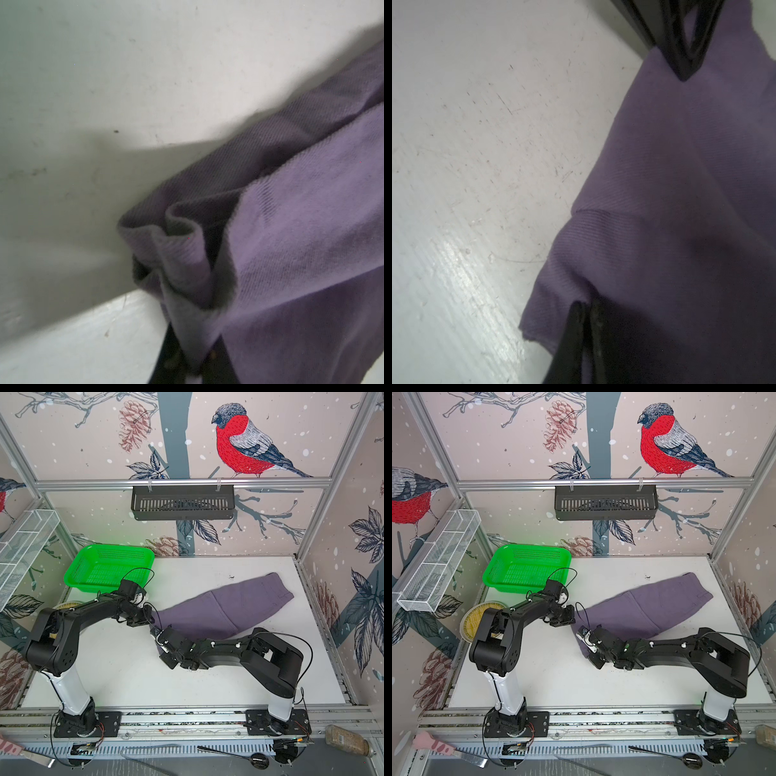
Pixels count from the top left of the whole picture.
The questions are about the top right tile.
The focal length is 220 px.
Query: In a straight line, how far is the trousers seen at <746, 199> from the fingertips?
Result: approximately 10.9 cm
